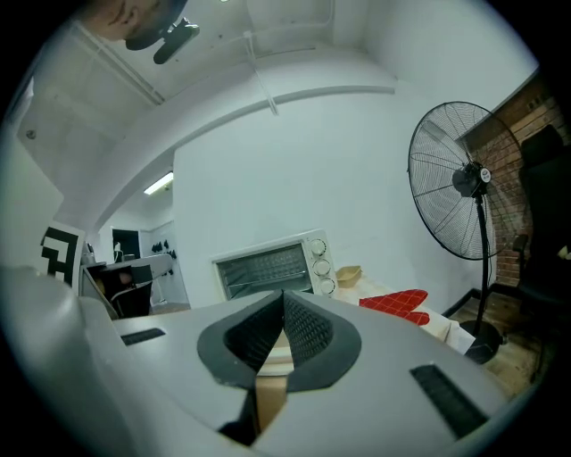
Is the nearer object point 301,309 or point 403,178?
point 301,309

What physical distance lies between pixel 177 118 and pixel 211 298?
183.8cm

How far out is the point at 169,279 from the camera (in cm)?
277.6

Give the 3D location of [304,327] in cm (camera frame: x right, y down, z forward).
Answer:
(1.3, 6.8, 7.6)

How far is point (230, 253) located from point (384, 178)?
98.9 centimetres

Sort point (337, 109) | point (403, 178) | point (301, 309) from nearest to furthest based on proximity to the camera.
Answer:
point (301, 309) < point (403, 178) < point (337, 109)

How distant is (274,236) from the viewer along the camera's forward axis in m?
0.810

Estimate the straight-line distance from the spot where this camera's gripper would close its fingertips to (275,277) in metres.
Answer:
0.583

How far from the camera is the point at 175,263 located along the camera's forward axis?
9.153 ft

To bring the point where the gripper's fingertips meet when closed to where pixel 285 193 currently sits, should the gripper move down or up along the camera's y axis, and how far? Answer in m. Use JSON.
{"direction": "up", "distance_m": 0.249}

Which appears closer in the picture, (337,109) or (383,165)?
(383,165)

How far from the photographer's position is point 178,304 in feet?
8.443

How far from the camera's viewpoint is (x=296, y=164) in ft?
2.739

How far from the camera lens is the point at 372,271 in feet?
2.310

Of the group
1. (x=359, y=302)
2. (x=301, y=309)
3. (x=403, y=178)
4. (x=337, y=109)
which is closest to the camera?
(x=301, y=309)

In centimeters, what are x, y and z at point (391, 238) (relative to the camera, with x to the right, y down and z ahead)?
(65.7, 8.7, 71.0)

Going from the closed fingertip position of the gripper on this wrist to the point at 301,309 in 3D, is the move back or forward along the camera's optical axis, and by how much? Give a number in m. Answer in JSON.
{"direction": "back", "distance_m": 0.024}

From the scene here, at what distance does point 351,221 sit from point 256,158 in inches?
29.47

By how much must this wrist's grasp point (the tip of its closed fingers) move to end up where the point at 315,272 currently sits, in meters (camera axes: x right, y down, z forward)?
(0.099, 0.094, 0.289)

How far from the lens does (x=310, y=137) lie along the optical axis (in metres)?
0.841

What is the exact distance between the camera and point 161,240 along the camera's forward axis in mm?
2895

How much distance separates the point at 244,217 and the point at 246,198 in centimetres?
12.4

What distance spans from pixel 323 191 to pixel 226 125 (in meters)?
0.982

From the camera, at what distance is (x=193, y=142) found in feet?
3.181

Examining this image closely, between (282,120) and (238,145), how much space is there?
1.274ft

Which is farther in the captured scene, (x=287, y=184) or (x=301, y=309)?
(x=287, y=184)

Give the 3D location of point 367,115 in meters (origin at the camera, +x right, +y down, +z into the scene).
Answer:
(0.657, -0.876, 0.806)
